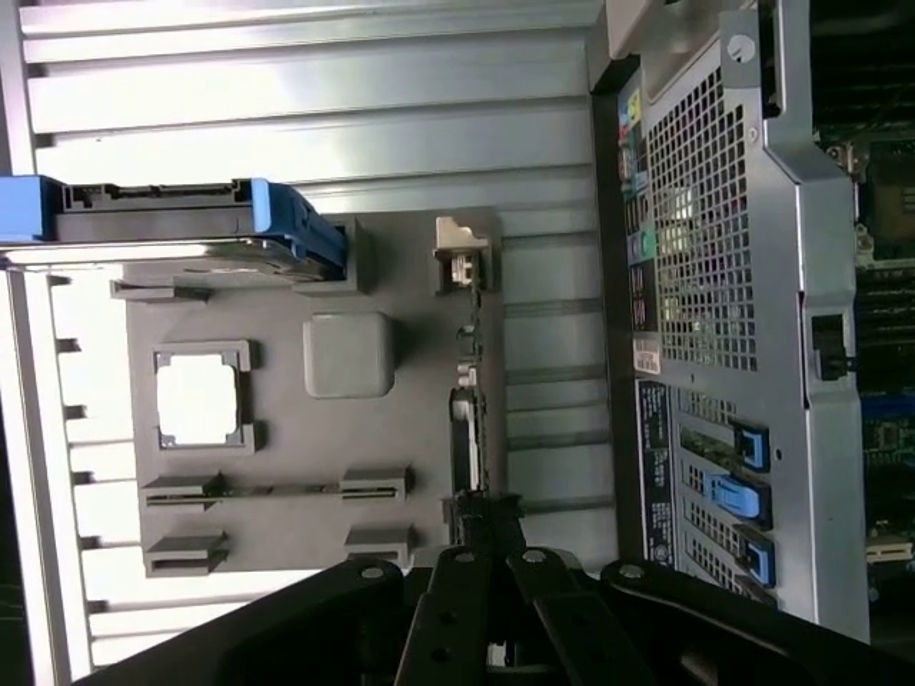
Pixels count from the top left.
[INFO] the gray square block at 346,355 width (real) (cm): 2.9
